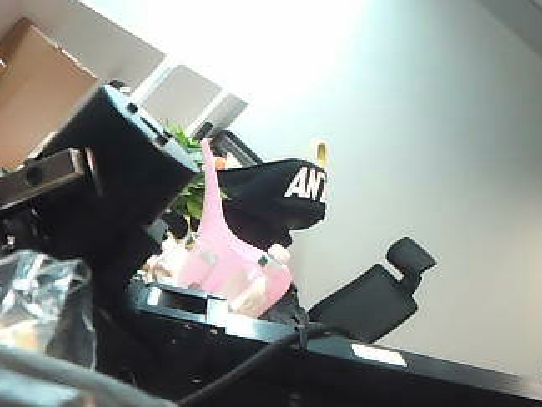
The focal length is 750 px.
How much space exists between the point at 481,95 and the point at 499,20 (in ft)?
1.664

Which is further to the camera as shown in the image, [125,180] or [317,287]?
[317,287]

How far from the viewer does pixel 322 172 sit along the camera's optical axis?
81.08 inches

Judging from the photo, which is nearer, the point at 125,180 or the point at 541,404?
the point at 125,180

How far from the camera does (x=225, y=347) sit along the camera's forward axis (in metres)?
0.346

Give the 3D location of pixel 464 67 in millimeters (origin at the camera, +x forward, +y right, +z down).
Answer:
(4801, 1239, -871)

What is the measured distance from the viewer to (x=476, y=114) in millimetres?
4818

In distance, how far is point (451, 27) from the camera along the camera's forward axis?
15.685 ft

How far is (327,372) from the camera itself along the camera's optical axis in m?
0.349

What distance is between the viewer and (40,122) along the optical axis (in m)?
1.316

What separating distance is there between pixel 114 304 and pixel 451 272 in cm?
463.6

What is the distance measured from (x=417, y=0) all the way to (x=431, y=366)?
4666mm

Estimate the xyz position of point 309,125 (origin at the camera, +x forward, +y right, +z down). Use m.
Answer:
(4.630, 0.237, -0.478)

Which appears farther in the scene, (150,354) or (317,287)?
(317,287)

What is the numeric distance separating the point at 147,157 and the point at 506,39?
4905mm

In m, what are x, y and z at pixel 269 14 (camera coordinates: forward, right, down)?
(4.576, -0.010, -1.164)

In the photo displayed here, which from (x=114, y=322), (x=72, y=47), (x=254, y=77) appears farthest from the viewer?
(x=254, y=77)

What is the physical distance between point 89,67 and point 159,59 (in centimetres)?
45.7

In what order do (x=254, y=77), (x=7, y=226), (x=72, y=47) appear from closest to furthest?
(x=7, y=226)
(x=72, y=47)
(x=254, y=77)

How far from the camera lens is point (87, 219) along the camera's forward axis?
32.0cm

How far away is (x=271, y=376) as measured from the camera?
346 millimetres

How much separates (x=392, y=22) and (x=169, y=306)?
4.600 m

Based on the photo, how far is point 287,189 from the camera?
1958 millimetres
